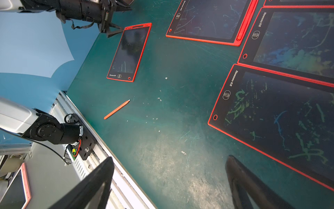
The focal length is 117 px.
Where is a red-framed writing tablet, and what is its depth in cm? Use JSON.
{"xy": [129, 52], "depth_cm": 45.4}
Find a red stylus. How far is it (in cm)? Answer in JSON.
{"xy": [116, 109], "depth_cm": 39.8}
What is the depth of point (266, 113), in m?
0.225
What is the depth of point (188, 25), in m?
0.366
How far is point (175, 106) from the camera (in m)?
0.309
